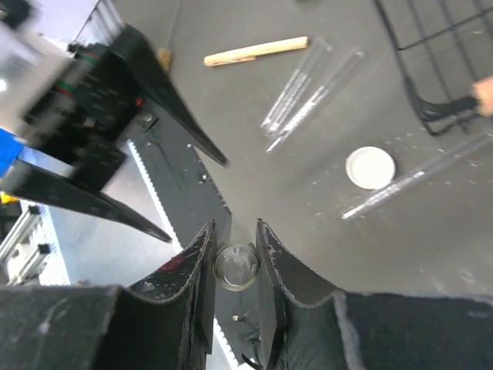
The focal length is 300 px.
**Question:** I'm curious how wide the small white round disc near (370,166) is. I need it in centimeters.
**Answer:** Roughly 5.6 centimeters.

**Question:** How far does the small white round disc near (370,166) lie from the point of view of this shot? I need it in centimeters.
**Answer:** Roughly 35.1 centimeters.

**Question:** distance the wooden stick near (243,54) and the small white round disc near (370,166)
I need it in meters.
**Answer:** Roughly 0.262 meters.

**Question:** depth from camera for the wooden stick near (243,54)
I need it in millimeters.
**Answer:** Roughly 467 millimeters.

